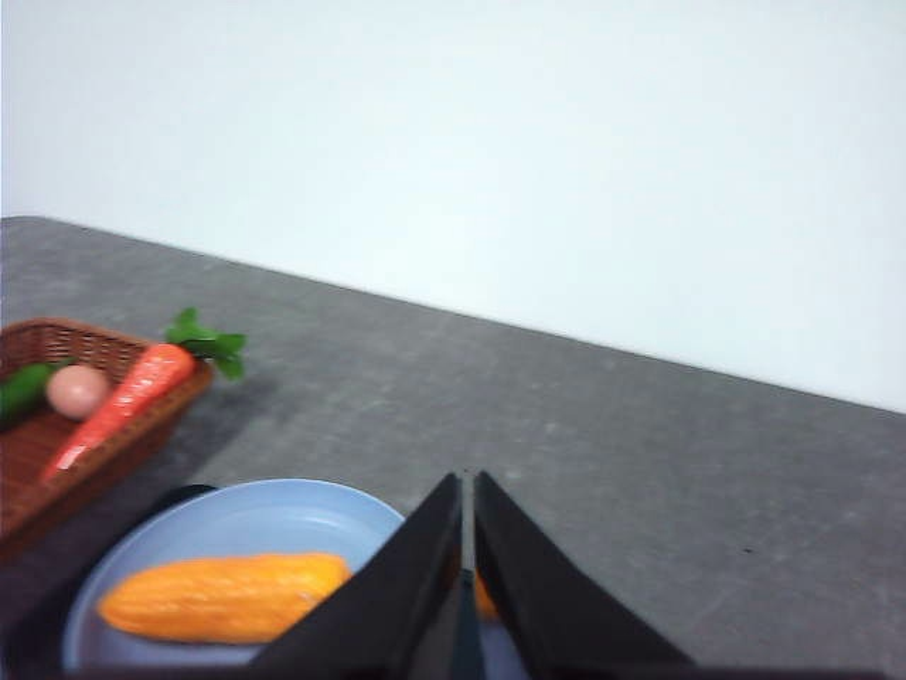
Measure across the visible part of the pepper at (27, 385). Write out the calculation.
True size ≈ 3.3 cm
Edge pixels: (16, 372), (42, 402)
Size in the image = √((42 - 16)² + (402 - 372)²) = 40 px
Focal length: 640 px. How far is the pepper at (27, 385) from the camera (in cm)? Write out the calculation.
Depth = focal length · true size / size in the image = 640 · 3.3 / 40 = 52.8 cm
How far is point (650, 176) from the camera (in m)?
0.664
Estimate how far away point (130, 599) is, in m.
0.344
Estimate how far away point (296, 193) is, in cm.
80.1
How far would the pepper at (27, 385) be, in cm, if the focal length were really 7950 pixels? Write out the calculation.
Depth = focal length · true size / size in the image = 7950 · 3.3 / 40 = 655.9 cm
